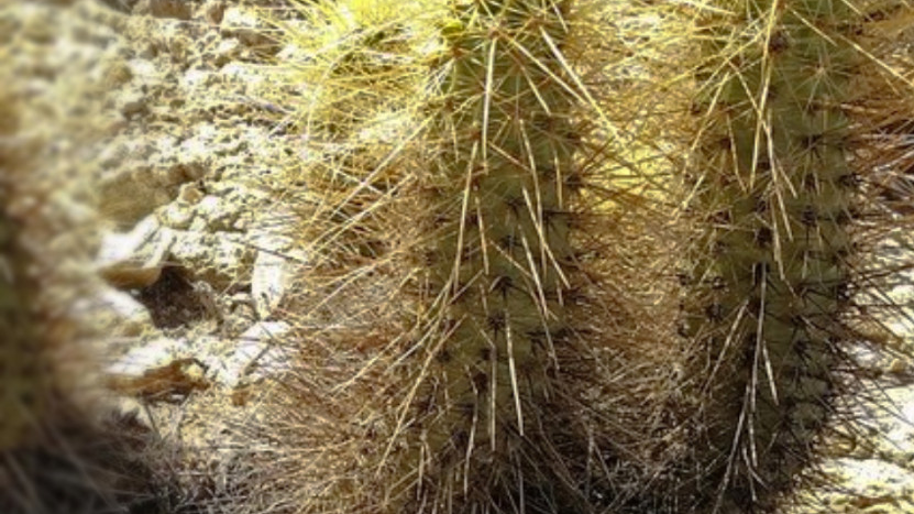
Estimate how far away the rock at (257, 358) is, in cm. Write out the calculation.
Endpoints: (215, 378), (289, 330)
Actual span ~ 4.7 cm
Apparent span = sqrt((289 - 215)**2 + (378 - 330)**2) = 88 px
Focal length ~ 1180 px
Depth = focal length * actual span / apparent span = 1180 * 4.7 / 88 = 63.0 cm
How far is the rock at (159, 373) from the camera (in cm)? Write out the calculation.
Endpoints: (109, 385), (199, 361)
Actual span ~ 4.6 cm
Apparent span = sqrt((199 - 109)**2 + (385 - 361)**2) = 93 px
Depth = focal length * actual span / apparent span = 1180 * 4.6 / 93 = 58.4 cm
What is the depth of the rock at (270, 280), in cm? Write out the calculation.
Endpoints: (275, 253), (263, 318)
Actual span ~ 3.7 cm
Apparent span = sqrt((275 - 263)**2 + (318 - 253)**2) = 66 px
Depth = focal length * actual span / apparent span = 1180 * 3.7 / 66 = 66.2 cm
